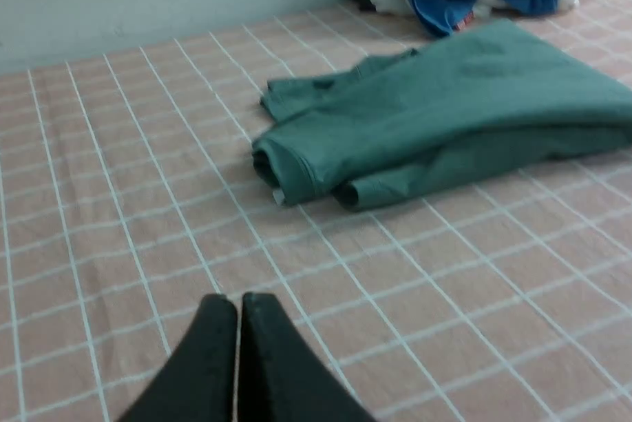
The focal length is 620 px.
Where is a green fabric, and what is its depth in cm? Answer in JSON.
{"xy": [445, 114], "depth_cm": 51.8}
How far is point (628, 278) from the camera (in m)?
0.43
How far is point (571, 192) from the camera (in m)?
0.51
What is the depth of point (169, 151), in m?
0.60
